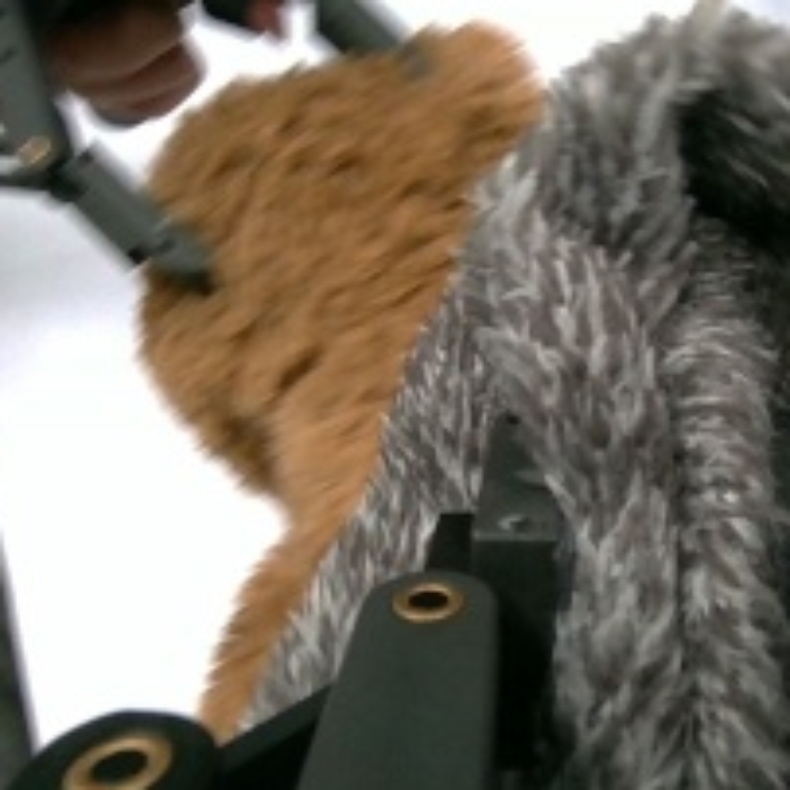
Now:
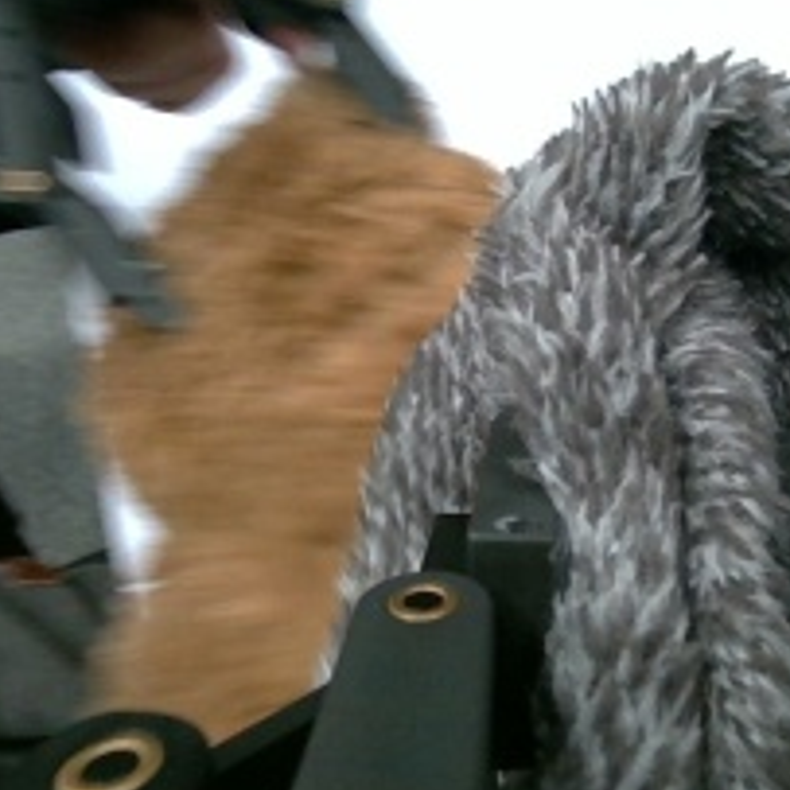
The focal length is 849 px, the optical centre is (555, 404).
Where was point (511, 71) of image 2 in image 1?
hidden
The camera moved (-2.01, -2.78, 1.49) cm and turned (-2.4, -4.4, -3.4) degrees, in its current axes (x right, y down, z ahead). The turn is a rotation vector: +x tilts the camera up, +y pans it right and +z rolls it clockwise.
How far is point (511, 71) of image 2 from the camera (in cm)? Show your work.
Same point in image 1: hidden, so can't triangulate
Estimated depth ~ 41.6 cm
